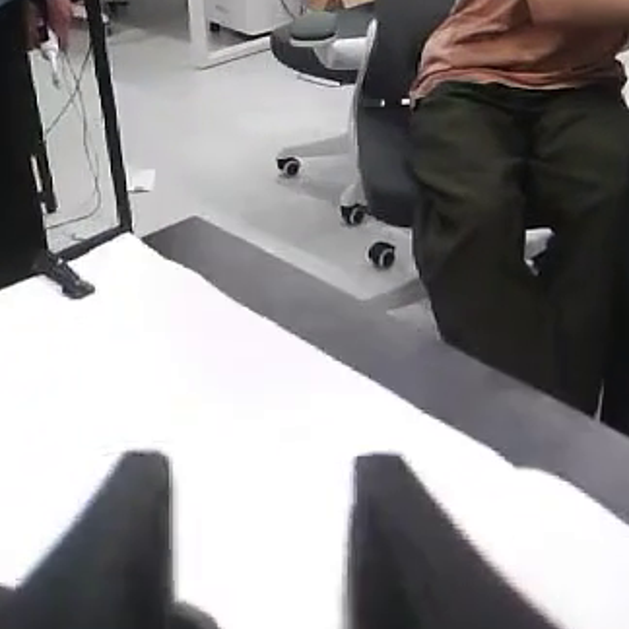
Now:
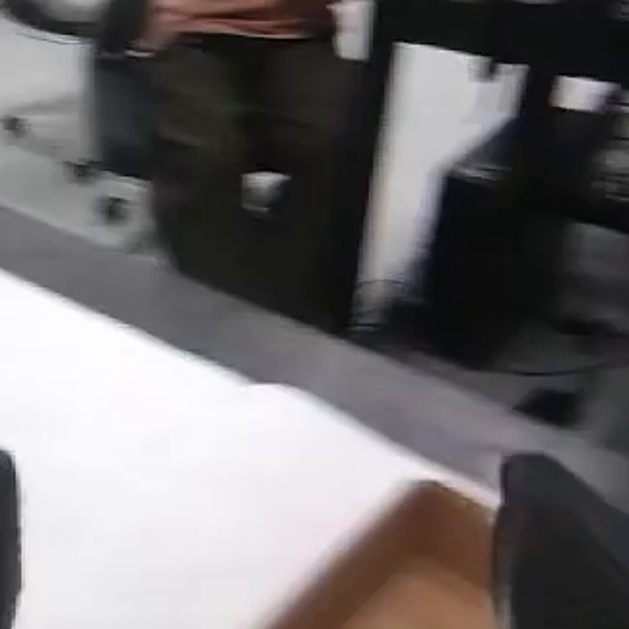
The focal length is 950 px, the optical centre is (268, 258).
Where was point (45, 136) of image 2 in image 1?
[315, 178]
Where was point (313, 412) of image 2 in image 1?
[583, 506]
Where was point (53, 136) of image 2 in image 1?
[322, 178]
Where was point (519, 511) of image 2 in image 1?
on the gripper
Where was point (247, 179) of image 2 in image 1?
[511, 233]
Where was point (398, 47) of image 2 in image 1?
out of view
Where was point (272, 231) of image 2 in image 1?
[535, 289]
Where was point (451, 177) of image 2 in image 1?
out of view
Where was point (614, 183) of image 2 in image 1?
out of view
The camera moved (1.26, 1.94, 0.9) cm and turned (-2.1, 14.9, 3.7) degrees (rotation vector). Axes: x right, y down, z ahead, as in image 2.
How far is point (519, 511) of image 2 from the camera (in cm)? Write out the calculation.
Match in image 1: it moves with the camera, so can't triangulate
Depth by eye ≈ 11.1 cm
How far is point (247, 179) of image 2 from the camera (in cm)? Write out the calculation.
Match in image 1: (511, 233)
Lens distortion: small
With the camera's turn undone = (511, 233) rotated by (2.1, -14.9, -3.7) degrees = (256, 192)
Disparity in y = 192 - 179 = 13 px
Pixels from centre = 192 - 258 = -66 px
Depth = (focal length × move down - pixels from centre × move ahead) / disparity = (950 × 1.94 - (-66) × 0.9) / 13 = (1843 - (-59.4)) / 13 = 1902.4 / 13 = 146.3 cm
